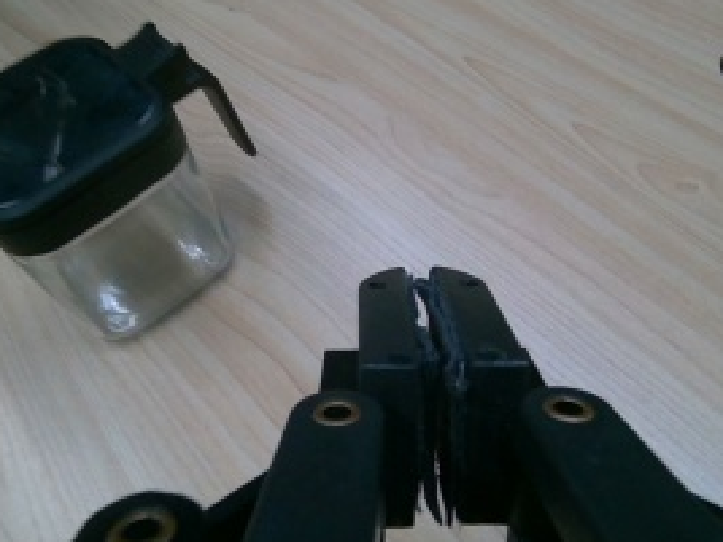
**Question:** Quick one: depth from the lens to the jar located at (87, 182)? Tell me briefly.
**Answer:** The depth of the jar located at (87, 182) is 18.7 cm.

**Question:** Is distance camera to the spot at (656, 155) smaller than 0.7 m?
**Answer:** yes

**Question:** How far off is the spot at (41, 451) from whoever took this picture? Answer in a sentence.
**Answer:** In this image, the depth of the spot at (41, 451) is roughly 22.8 cm.

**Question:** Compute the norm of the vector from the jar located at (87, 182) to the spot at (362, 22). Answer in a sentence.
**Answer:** From the jar located at (87, 182) to the spot at (362, 22) it is 23.0 cm.

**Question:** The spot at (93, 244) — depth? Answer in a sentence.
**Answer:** In camera coordinates, the spot at (93, 244) has a depth of 20.3 cm.

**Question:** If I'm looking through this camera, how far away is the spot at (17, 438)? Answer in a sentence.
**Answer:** Looking through the camera, the spot at (17, 438) is about 23.2 cm away.

